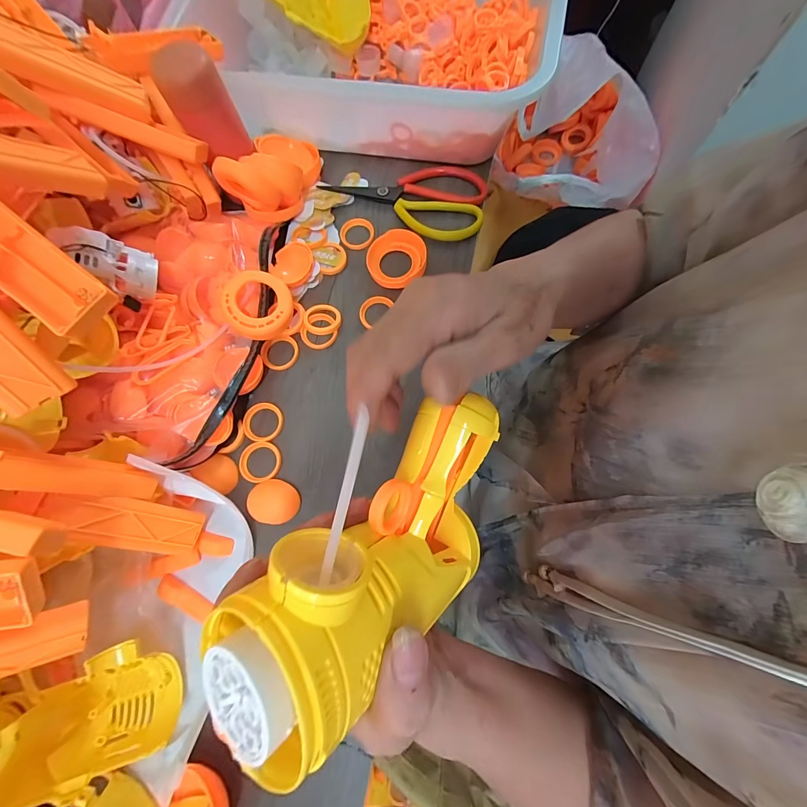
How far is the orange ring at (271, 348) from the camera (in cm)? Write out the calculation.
Edge pixels: (261, 352), (299, 352)
Real span ≈ 3.6 cm
Span in the image = 299 - 261 = 38 px
Focal length ≈ 350 px
Depth = focal length × real span / span in the image = 350 × 3.6 / 38 = 33.2 cm
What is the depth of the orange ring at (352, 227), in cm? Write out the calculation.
Edge pixels: (339, 234), (375, 234)
Real span ≈ 3.8 cm
Span in the image = 375 - 339 = 36 px
Depth = focal length × real span / span in the image = 350 × 3.8 / 36 = 36.9 cm
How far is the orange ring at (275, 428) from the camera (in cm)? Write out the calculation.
Edge pixels: (242, 421), (283, 421)
Real span ≈ 3.7 cm
Span in the image = 283 - 242 = 41 px
Depth = focal length × real span / span in the image = 350 × 3.7 / 41 = 31.6 cm
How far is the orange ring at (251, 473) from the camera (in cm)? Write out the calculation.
Edge pixels: (238, 461), (281, 461)
Real span ≈ 3.8 cm
Span in the image = 281 - 238 = 43 px
Depth = focal length × real span / span in the image = 350 × 3.8 / 43 = 30.9 cm
